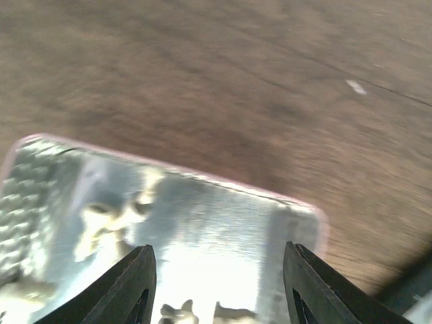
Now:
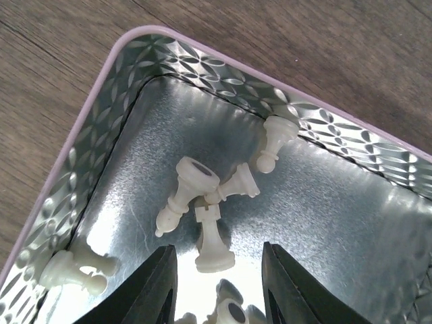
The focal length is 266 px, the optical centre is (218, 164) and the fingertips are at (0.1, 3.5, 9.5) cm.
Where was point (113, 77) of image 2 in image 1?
[23, 162]
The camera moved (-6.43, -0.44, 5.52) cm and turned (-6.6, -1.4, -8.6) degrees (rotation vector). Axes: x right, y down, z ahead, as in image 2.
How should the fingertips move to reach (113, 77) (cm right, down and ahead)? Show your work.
Match in image 1: (23, 162)
Lens distortion: small
Without the rotation = (23, 162) rotated by (6.6, 1.4, 8.6) degrees = (35, 103)
Parallax in x = 35 - 113 = -78 px
Pixels from centre = 35 - 218 = -183 px
Depth = (focal length * move right - pixels from centre * move ahead) / parallax = (266 * (-6.43) - (-183) * 5.52) / (-78) = (-1710.38 - (-1010.16)) / (-78) = -700.22 / (-78) = 9.0 cm
Right of the camera = (x - centre x) * depth / focal length = (113 - 218) * 9.0 / 266 = -3.6 cm
Down from the camera = (y - centre y) * depth / focal length = (77 - 164) * 9.0 / 266 = -2.9 cm
From the fingertips = (right, down, depth) - fingertips = (-3.6, -2.9, 9.0) - (0.1, 3.5, 9.5) = (-3.7, -6.4, -0.5) cm
Between the fingers? no
